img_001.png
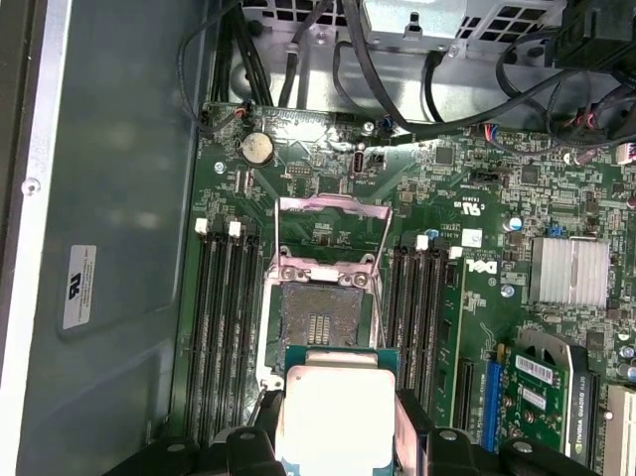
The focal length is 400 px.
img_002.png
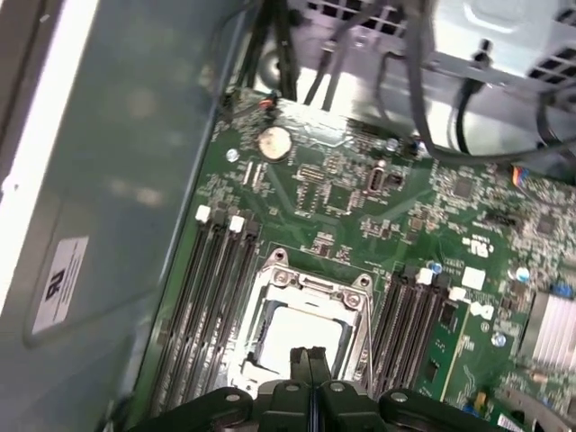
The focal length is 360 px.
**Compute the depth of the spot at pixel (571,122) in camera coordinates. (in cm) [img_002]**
24.4 centimeters

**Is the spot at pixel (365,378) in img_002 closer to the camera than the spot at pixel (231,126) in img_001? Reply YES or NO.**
YES

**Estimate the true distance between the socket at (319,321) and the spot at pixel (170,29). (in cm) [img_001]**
18.6 centimeters

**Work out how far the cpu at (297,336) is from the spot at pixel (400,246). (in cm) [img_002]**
8.6 centimeters

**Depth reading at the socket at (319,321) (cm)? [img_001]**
25.3 centimeters

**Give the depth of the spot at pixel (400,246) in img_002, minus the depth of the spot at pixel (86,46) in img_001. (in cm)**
9.9 centimeters

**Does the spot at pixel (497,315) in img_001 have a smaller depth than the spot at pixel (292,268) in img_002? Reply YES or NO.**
NO

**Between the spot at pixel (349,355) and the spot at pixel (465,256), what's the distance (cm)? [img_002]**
9.7 centimeters

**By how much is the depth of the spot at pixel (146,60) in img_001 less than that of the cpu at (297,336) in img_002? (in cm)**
4.0 centimeters

